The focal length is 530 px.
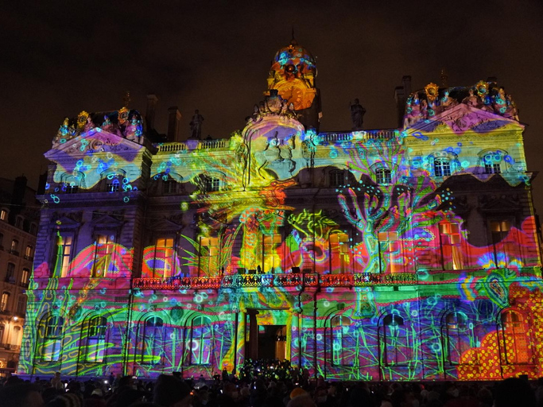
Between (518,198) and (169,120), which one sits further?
(169,120)

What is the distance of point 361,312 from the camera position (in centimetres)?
3268

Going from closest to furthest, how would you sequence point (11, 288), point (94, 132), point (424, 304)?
point (424, 304), point (94, 132), point (11, 288)

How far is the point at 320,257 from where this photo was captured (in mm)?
34542

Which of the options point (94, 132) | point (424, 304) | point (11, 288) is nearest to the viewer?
point (424, 304)

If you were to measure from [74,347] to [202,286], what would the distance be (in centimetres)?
947

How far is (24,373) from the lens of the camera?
34.9 metres

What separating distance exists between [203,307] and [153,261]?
5.14m

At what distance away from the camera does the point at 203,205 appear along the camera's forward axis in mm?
36907

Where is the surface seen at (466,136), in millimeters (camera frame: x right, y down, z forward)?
(12789, -4412, 34727)

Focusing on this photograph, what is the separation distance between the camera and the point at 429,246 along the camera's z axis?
32.8 meters

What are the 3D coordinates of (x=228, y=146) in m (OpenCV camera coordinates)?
(-3.09, -4.10, 38.21)

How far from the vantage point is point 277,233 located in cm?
3550

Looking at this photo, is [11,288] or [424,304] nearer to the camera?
[424,304]

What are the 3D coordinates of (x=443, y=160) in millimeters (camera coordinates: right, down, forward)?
(11326, -2806, 34893)

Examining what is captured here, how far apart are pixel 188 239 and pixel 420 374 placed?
17.2m

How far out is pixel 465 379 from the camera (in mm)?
30332

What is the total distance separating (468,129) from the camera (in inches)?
1366

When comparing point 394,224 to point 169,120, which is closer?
point 394,224

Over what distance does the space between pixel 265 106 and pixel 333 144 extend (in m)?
5.46

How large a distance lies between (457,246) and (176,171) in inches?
786

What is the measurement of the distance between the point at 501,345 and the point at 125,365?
23042mm

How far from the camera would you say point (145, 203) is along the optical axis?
124 feet
